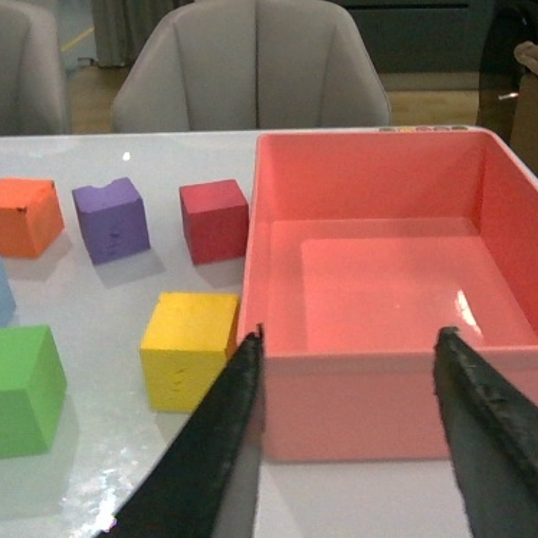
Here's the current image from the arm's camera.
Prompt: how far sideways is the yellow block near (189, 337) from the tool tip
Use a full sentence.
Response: The TCP must translate sideways to align with the yellow block near (189, 337), by 6.9 centimetres to the left.

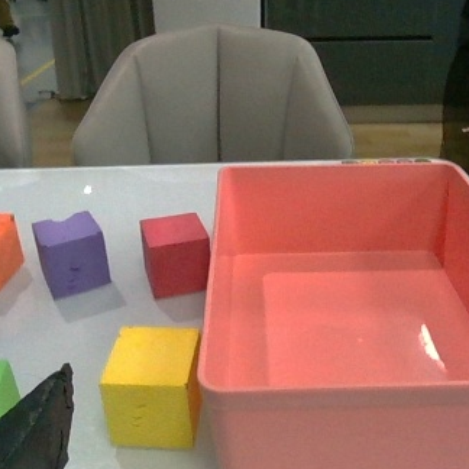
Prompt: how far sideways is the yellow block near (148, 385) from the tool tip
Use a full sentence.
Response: The TCP must translate sideways to align with the yellow block near (148, 385), by 7.0 centimetres to the left.

